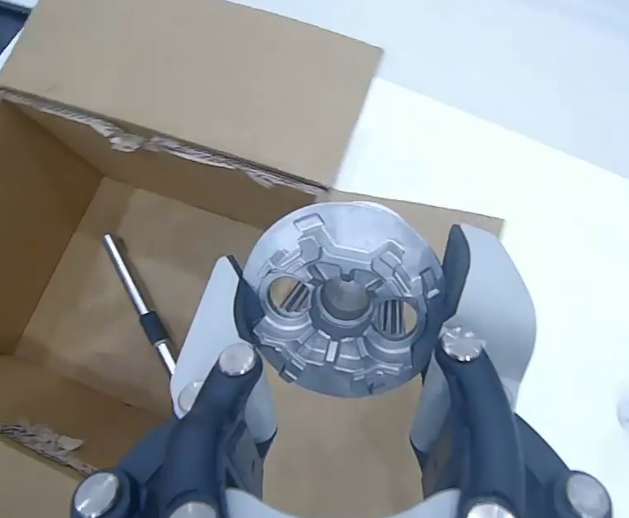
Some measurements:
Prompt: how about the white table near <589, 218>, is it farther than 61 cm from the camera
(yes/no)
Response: No

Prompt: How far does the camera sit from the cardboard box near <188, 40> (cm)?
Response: Roughly 31.8 cm

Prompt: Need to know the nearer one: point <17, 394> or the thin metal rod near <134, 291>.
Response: Point <17, 394>

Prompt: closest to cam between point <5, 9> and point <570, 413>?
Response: Point <570, 413>

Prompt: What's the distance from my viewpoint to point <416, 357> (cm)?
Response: Roughly 10.9 cm

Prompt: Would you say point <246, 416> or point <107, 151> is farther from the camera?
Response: Point <107, 151>

